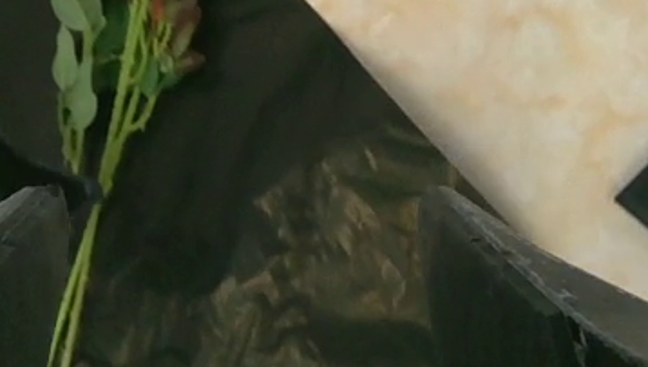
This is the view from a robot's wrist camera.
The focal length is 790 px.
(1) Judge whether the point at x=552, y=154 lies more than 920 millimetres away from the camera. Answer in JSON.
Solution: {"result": false}
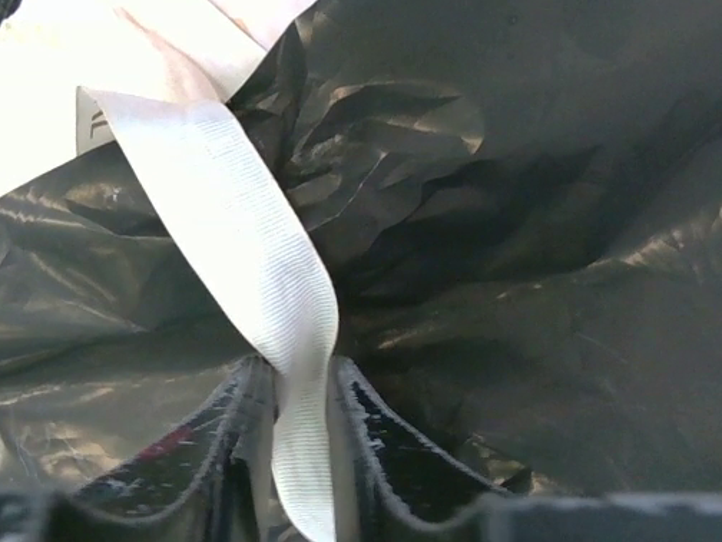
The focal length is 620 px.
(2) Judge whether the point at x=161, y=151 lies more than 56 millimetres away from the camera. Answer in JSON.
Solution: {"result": true}
